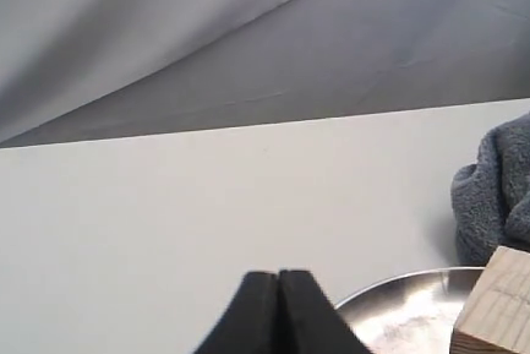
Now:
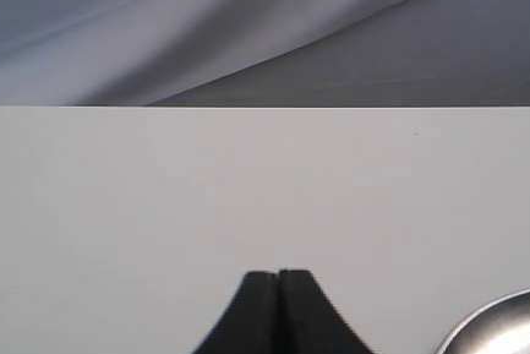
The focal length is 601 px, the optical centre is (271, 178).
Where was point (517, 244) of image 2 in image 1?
[360, 245]
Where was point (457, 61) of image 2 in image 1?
[303, 77]
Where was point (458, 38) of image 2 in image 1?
[301, 55]
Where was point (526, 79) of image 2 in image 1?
[367, 88]
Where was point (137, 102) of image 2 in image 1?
out of view
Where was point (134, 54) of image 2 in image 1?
out of view
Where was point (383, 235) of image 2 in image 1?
[238, 254]
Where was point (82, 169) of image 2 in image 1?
out of view
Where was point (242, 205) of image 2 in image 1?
[93, 243]
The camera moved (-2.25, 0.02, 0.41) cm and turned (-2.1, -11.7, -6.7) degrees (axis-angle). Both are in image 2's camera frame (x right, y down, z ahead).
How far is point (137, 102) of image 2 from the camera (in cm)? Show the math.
In image 1: out of view, so can't triangulate
Depth by eye ≈ 119.6 cm
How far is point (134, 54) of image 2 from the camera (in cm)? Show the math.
In image 1: out of view, so can't triangulate
Depth by eye ≈ 113.7 cm
